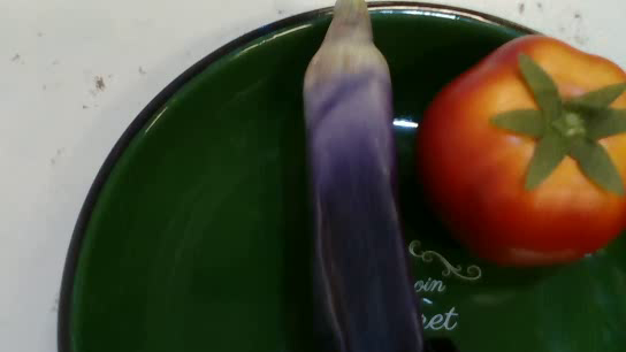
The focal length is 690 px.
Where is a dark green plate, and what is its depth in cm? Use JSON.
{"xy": [184, 297], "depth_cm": 25.4}
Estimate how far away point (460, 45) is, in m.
0.26
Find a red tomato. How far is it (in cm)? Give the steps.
Pixel: (473, 162)
Edges: (521, 38), (521, 264)
Span in the image = 264 - 38 = 226 px
Physical span ≈ 7.2 cm
Distance = focal length * physical span / span in the image = 690 * 7.2 / 226 = 22.0 cm
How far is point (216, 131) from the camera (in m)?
0.26
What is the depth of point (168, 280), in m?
0.26
